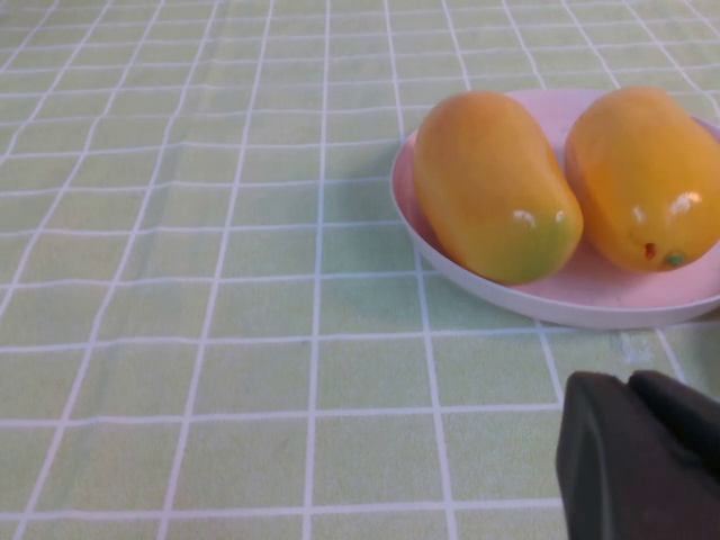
**I'd like to know the distance between the surface at (326, 359) and the surface at (344, 48). Use centimeters. Leave out the unit.**
31

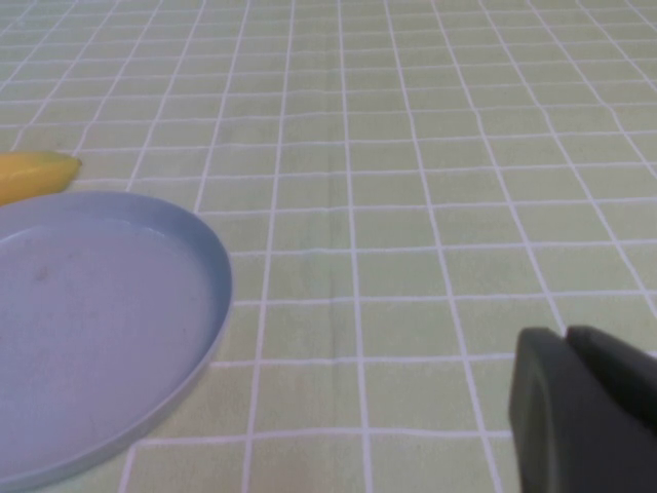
**I'd like to know the distance between the surface at (151, 302) and the surface at (419, 52). Use centimeters. Leave out the unit.**
36

